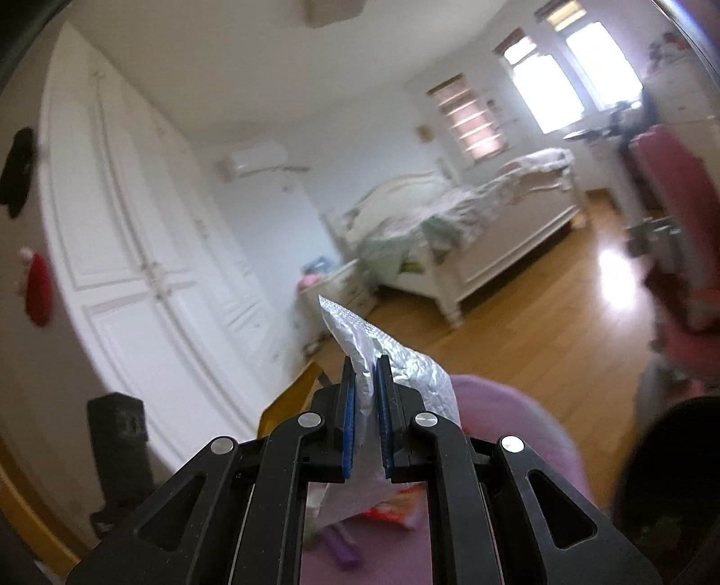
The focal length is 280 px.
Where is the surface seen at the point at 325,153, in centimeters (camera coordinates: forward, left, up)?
(345.8, 51.4, 203.0)

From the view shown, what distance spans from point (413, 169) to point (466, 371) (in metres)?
3.316

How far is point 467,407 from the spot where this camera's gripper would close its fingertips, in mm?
334

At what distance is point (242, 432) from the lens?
81.7cm

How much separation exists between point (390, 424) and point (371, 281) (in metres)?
3.233

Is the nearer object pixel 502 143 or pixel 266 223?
pixel 266 223

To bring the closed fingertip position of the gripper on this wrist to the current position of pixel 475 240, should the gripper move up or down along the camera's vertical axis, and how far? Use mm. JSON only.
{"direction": "up", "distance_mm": 433}

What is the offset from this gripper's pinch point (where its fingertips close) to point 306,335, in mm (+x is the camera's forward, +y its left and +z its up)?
(2861, 608, -346)

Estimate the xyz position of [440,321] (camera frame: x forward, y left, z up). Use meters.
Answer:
(2.012, -0.579, -0.163)

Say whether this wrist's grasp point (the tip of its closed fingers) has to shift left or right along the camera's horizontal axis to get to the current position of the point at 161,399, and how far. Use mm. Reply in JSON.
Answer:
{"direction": "left", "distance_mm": 510}

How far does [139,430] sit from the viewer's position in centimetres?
13.5

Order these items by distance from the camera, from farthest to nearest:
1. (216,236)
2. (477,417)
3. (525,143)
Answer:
(525,143), (216,236), (477,417)

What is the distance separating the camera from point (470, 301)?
2.030 m

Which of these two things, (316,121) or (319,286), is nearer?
(319,286)

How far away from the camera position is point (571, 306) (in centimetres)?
124.7

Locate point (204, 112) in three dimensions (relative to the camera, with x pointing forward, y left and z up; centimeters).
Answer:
(205.7, 163.2, 194.8)

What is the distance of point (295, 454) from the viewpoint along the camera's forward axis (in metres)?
0.062

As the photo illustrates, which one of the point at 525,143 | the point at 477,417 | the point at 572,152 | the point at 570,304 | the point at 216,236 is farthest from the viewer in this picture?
the point at 525,143

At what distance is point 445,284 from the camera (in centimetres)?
174.3

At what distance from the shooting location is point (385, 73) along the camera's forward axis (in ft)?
9.857

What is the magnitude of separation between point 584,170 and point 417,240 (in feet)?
9.279

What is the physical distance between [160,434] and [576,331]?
1.655 m

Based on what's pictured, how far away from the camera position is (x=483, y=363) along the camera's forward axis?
1.328 metres

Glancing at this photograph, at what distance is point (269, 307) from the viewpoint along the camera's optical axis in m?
2.422

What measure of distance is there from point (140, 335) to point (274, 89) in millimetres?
3089

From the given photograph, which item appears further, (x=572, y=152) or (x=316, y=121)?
(x=316, y=121)

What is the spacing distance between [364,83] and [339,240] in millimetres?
2376
